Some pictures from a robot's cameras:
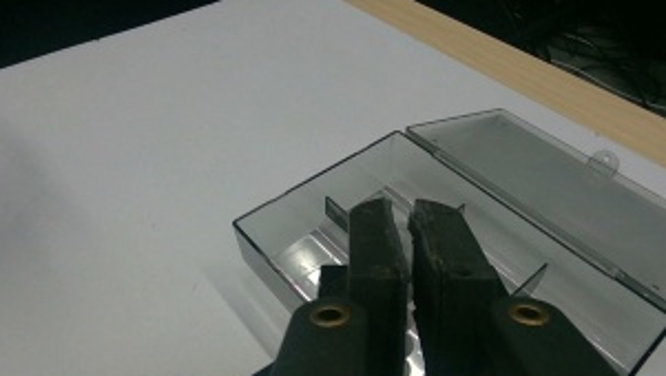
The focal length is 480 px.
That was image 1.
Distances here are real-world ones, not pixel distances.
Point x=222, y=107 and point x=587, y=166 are 289 millimetres apart.
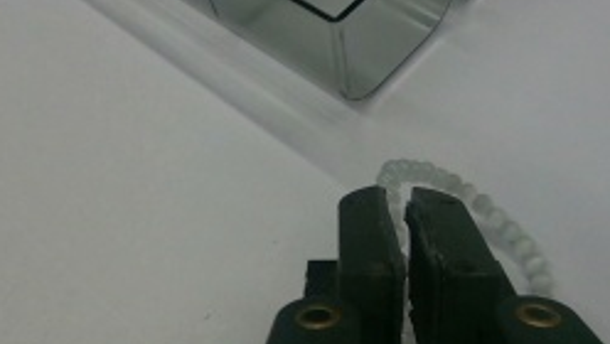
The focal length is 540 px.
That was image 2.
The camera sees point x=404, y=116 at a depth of 179 millimetres.
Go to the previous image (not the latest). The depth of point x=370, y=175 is 312 millimetres.
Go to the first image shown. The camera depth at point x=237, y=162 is 358 millimetres.
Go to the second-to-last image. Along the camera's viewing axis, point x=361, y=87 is 424 millimetres out.
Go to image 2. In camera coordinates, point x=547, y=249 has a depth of 148 millimetres.
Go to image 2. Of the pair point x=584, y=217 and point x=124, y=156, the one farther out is point x=124, y=156.
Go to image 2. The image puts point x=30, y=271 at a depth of 170 millimetres.
